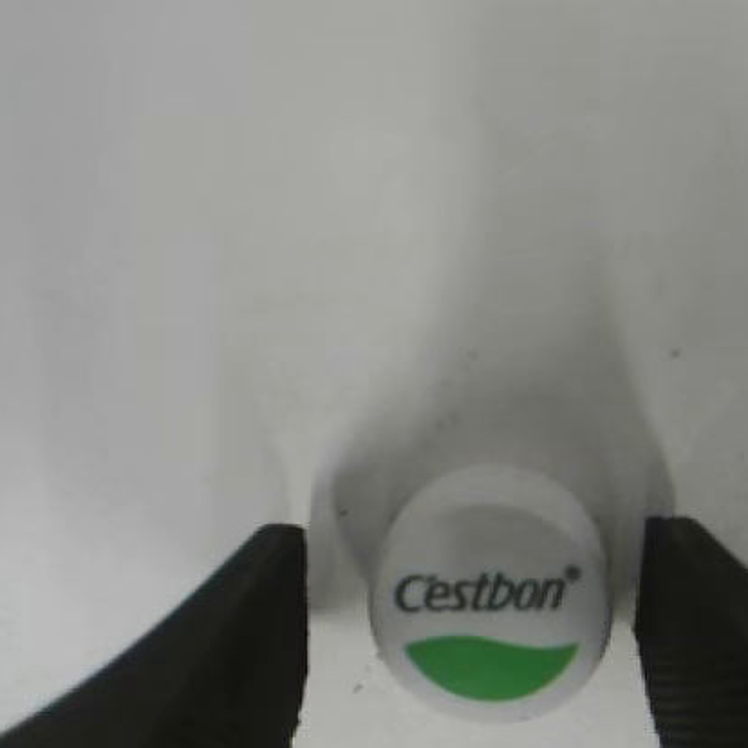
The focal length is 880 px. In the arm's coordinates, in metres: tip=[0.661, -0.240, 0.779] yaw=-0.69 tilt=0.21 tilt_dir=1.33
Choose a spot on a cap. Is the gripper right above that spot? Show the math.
Cap: at (485, 615)
Where the gripper would land: (480, 586)
Offset right in the picture ≈ 0.002 m
Offset up in the picture ≈ 0.005 m, ignoring height (the point only appears below the landing spot because of the viewpoint)
Picture right, in the arm's axes = (cos(yaw), sin(yaw)) = (cos(-0.69), sin(-0.69)) = (0.771, -0.637)
Picture up, in the arm's axes = (-sin(yaw), cos(yaw)) = (0.637, 0.771)
Move = offset right * picture right + offset up * picture up = 0.002 * (0.771, -0.637) + 0.005 * (0.637, 0.771) = (0.005, 0.003) m
Target = tip + move = (0.661, -0.240) + (0.005, 0.003) = (0.666, -0.237) m
Length of the move = sqrt(0.005^2 + 0.003^2) = 0.006 m
Lined up (within 0.02 m)? 0.006 < 0.02, so yes
